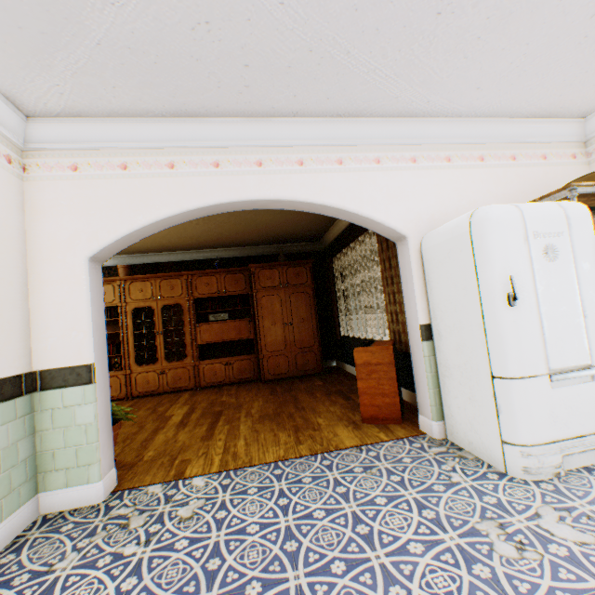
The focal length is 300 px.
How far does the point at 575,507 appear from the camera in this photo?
181 centimetres

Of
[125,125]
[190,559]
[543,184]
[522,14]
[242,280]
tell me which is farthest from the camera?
[242,280]

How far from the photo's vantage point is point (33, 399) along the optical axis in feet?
7.86

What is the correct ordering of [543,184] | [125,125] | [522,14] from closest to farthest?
[522,14], [125,125], [543,184]

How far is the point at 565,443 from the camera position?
7.07 feet

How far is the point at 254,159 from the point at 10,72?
1.77 metres

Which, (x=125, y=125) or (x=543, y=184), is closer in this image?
(x=125, y=125)

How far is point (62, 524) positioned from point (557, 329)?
3933 mm

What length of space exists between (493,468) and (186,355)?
19.8 feet

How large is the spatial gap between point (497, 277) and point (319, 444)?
2.26m

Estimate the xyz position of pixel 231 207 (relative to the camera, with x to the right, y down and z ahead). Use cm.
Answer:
(-65, -89, 296)

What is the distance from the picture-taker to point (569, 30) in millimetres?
2189

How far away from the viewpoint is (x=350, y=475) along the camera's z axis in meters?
2.42

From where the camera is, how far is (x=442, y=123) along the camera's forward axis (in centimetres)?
309

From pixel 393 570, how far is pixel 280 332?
5.15 m

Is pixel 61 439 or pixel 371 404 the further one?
pixel 371 404

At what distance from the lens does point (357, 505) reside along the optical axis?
6.70ft

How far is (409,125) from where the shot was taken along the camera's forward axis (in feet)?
10.00

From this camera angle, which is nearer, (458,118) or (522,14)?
(522,14)

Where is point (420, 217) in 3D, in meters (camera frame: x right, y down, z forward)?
(1.28, -0.83, 3.08)

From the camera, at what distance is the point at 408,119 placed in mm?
3016

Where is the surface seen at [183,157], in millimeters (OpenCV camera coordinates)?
(-1056, -1297, 2758)

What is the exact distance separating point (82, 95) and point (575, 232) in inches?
156
